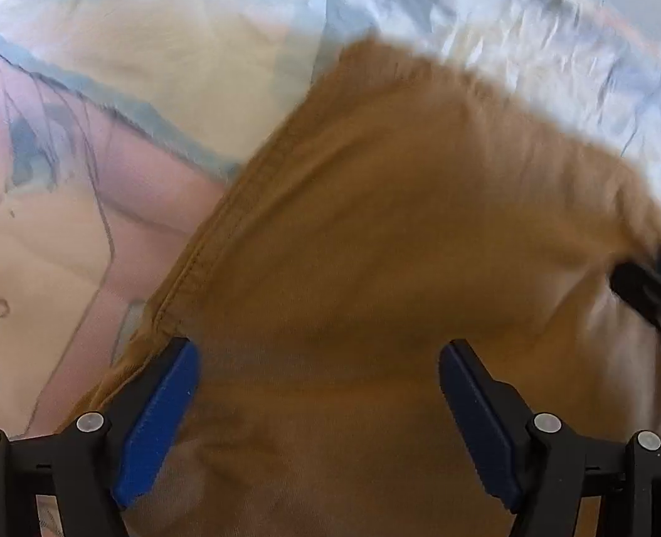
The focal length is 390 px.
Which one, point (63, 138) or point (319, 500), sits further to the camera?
point (63, 138)

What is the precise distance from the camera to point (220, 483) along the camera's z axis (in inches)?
4.03

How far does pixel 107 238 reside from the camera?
0.124m

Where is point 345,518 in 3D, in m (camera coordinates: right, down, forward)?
(0.005, 0.079, 0.105)

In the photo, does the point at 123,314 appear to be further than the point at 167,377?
Yes

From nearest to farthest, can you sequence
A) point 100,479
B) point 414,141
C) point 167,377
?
point 100,479
point 167,377
point 414,141

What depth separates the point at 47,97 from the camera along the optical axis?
14.0 centimetres

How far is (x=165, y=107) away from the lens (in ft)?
0.505

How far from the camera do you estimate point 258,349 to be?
11.9 cm

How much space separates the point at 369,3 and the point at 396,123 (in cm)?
17.4

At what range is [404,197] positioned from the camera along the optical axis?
144mm

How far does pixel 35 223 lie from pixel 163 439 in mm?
99

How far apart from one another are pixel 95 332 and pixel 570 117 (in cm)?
34.6

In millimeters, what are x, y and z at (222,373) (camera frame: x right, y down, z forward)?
(-34, 33, 115)

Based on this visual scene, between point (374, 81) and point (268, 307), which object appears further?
point (374, 81)

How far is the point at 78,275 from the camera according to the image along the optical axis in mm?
115

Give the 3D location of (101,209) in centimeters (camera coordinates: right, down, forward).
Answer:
(-8.7, -2.1, 12.8)

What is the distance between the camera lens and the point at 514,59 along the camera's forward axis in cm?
27.6

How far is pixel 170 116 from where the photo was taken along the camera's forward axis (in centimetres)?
15.3

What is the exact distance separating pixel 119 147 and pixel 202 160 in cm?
3.8

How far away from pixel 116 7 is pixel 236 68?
0.351 ft

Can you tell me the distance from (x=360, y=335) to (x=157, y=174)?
0.326 feet

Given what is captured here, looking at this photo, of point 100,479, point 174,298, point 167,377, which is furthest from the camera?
point 174,298
